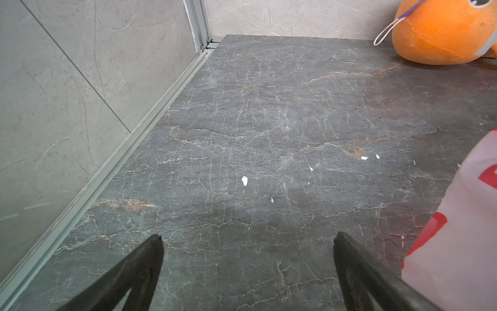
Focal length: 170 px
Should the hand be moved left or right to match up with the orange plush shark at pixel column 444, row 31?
right
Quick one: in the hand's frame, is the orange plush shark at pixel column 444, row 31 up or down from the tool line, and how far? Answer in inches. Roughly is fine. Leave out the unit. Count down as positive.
-4
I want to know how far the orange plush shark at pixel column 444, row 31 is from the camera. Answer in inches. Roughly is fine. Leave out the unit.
9
